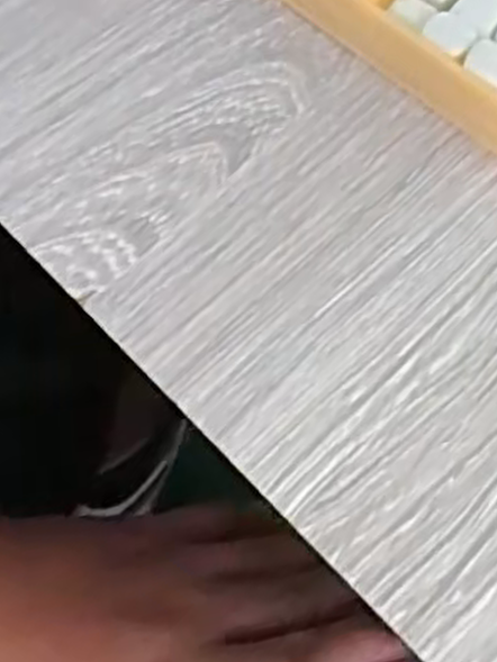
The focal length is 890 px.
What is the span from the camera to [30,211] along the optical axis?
0.21 meters

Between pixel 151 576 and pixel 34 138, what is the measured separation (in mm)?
164

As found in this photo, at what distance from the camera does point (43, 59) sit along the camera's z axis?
227 millimetres

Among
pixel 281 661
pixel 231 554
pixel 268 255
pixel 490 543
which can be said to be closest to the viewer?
pixel 490 543

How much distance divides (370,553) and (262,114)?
0.10m

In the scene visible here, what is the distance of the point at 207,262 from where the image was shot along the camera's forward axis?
0.21 m

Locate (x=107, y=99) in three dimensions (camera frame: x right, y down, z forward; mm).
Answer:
(-35, -58, 222)

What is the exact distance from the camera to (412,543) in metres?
0.18

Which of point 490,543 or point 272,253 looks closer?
point 490,543

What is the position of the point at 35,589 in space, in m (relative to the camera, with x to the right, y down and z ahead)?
(-0.065, 0.078, 0.310)

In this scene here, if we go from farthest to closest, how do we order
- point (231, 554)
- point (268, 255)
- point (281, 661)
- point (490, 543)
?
1. point (231, 554)
2. point (281, 661)
3. point (268, 255)
4. point (490, 543)

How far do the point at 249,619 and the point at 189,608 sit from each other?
2.0 centimetres

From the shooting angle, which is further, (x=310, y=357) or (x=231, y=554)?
(x=231, y=554)

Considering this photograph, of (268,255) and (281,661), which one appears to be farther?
(281,661)

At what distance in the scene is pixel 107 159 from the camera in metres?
0.22

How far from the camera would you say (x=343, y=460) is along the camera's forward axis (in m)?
0.19

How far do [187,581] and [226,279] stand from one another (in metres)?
0.15

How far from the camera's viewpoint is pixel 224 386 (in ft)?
0.65

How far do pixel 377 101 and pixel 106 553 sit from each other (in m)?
0.19

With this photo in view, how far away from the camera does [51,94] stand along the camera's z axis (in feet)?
0.73

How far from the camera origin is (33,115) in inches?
8.73

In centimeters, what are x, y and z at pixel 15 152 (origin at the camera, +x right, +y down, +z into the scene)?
(-5.6, -4.3, 21.9)

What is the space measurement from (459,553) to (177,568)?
162mm
